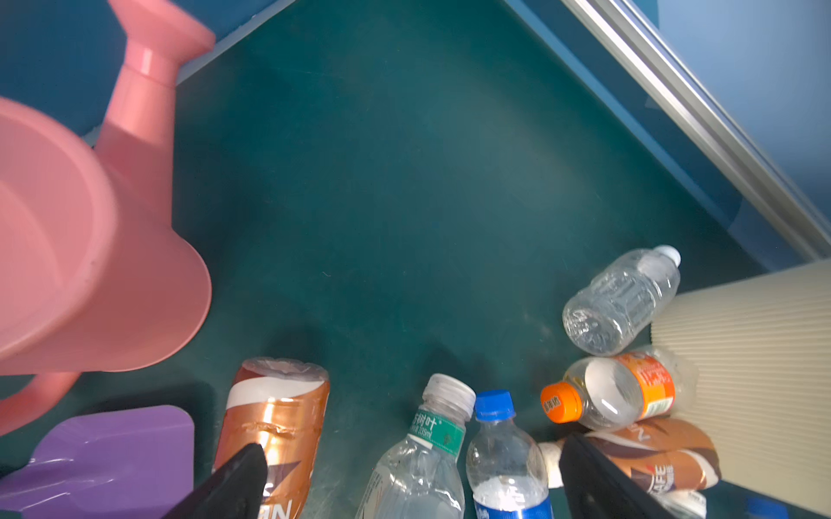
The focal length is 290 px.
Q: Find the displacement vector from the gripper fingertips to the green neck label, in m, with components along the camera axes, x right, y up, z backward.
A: [0.017, -0.050, -0.121]
